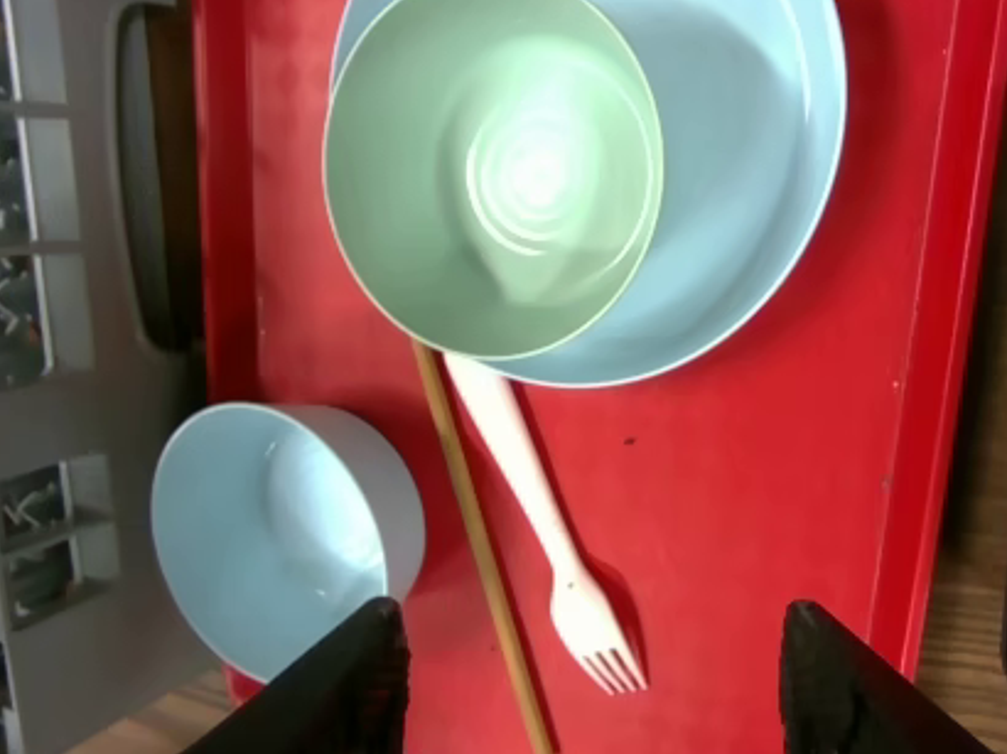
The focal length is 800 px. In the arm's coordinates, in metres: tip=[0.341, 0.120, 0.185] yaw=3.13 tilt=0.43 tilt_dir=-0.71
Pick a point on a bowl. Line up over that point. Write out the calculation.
Bowl: pixel (286, 497)
Spot straight below the gripper: (781, 365)
Offset right in the image ≈ -0.217 m
Offset up in the image ≈ -0.076 m
Image right, in the arm's axes = (cos(yaw), sin(yaw)) = (cos(3.13), sin(3.13)) = (-1.000, 0.012)
Image up, in the arm's axes = (-sin(yaw), cos(yaw)) = (-0.012, -1.000)
Move = offset right × image right + offset up × image up = -0.217 × (-1.000, 0.012) + (-0.076) × (-0.012, -1.000) = (0.218, 0.073) m
New position = tip + move = (0.341, 0.120) + (0.218, 0.073) = (0.559, 0.193) m
Length of the move = √(0.218² + 0.073²) = 0.230 m
Already lined up (within 0.02 m)? 0.230 ≥ 0.02, so no
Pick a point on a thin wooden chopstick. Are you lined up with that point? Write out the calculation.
Thin wooden chopstick: pixel (438, 399)
Spot straight below the gripper: (781, 365)
Offset right in the image ≈ -0.134 m
Offset up in the image ≈ -0.022 m
Image right, in the arm's axes = (cos(yaw), sin(yaw)) = (cos(3.13), sin(3.13)) = (-1.000, 0.012)
Image up, in the arm's axes = (-sin(yaw), cos(yaw)) = (-0.012, -1.000)
Move = offset right × image right + offset up × image up = -0.134 × (-1.000, 0.012) + (-0.022) × (-0.012, -1.000) = (0.134, 0.020) m
New position = tip + move = (0.341, 0.120) + (0.134, 0.020) = (0.475, 0.140) m
Length of the move = √(0.134² + 0.020²) = 0.135 m
Lined up (within 0.02 m)? 0.135 ≥ 0.02, so no
